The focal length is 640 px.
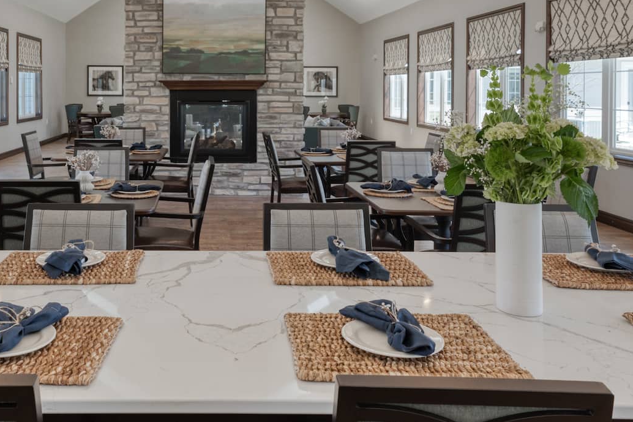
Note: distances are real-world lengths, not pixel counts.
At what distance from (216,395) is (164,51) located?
7154 mm

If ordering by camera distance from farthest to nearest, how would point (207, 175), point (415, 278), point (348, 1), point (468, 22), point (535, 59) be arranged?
1. point (348, 1)
2. point (468, 22)
3. point (535, 59)
4. point (207, 175)
5. point (415, 278)

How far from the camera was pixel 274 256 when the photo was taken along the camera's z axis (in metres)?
2.03

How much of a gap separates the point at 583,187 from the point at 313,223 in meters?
1.00

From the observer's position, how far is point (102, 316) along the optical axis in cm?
148

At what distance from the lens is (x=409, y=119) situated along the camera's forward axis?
39.7 ft

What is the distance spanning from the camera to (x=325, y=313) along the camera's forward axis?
157cm

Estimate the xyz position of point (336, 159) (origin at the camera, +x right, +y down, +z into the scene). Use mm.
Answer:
(153, -482, 5851)

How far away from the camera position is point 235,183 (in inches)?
320

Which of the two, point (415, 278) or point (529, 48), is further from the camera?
point (529, 48)

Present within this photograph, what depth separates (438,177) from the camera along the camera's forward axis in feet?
14.3

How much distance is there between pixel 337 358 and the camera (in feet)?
4.30

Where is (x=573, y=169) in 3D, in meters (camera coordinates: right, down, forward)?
(0.58, -0.11, 1.59)

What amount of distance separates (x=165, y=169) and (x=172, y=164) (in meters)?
0.51

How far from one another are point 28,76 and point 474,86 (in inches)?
340

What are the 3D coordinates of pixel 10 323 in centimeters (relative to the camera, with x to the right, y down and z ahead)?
(-63, 23, 129)

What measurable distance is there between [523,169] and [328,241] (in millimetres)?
728

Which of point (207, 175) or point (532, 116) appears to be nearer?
point (532, 116)

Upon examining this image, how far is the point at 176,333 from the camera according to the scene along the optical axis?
1.41 m

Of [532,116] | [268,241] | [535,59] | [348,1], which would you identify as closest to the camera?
[532,116]

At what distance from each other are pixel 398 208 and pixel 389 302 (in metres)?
2.01

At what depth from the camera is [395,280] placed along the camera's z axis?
73.9 inches

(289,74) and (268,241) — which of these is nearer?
(268,241)
